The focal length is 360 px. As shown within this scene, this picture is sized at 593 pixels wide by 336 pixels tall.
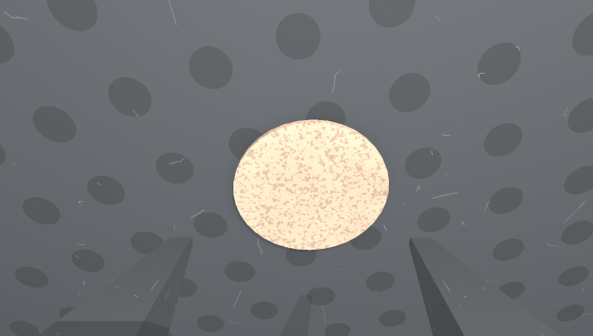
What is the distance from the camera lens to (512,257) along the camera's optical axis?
0.279 m

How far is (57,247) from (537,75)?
1.116 feet

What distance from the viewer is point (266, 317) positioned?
0.314m

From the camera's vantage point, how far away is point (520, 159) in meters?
0.231

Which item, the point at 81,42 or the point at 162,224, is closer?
the point at 81,42

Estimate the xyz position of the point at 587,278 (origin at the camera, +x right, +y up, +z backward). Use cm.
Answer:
(24.3, -9.2, -29.4)

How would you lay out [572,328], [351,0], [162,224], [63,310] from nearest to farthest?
[351,0]
[162,224]
[63,310]
[572,328]

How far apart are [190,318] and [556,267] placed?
0.308 meters

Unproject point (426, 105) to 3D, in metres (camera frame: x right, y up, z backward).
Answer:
(0.077, 0.037, -0.210)

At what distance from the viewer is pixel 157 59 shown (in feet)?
0.640

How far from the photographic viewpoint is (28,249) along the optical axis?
0.268m

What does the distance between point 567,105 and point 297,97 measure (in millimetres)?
163

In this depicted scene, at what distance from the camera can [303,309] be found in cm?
30.9

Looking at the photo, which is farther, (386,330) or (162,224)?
(386,330)

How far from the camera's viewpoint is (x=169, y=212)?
0.823 feet

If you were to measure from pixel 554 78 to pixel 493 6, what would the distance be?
0.061m

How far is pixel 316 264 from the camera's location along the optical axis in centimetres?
28.0

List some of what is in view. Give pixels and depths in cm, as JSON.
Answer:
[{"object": "coaster", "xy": [310, 185], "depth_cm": 23.5}]
